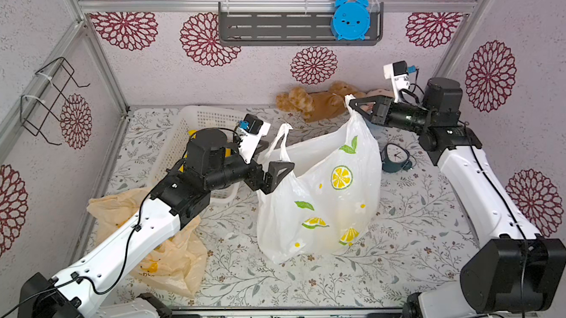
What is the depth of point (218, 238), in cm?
90.8
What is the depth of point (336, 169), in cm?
79.9
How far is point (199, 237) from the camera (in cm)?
90.9
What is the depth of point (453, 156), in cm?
54.8
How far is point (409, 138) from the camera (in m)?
1.145
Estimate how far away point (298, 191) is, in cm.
69.7
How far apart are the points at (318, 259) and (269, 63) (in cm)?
67.5
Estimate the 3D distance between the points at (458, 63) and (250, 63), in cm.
71.9
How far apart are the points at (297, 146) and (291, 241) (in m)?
0.231
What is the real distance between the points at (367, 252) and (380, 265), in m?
0.043
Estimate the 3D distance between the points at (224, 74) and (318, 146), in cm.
52.9
